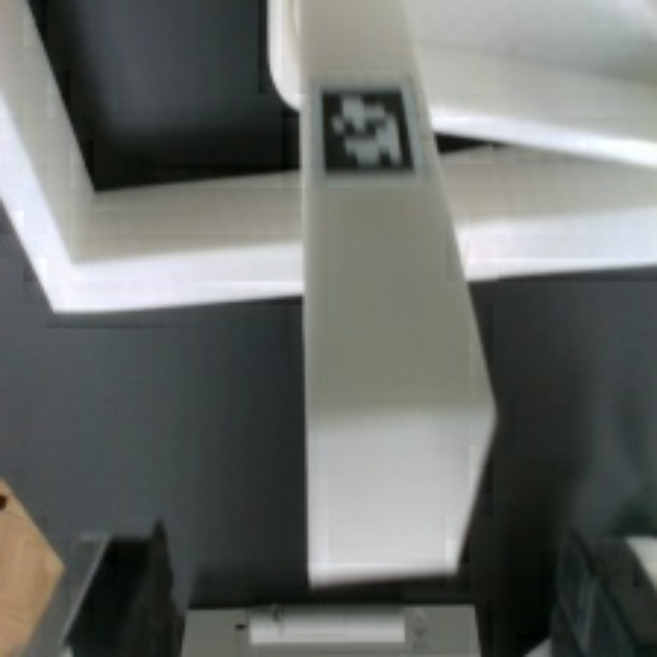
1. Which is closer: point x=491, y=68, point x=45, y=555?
point x=491, y=68
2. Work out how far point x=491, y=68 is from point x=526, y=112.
about 0.019m
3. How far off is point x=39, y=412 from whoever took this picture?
about 0.333m
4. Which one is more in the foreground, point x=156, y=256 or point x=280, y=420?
point x=156, y=256
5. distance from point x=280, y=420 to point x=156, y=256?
about 0.131m
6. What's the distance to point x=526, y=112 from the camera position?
about 0.189m
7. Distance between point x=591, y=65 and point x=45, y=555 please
about 1.705m
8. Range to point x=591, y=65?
about 0.204m
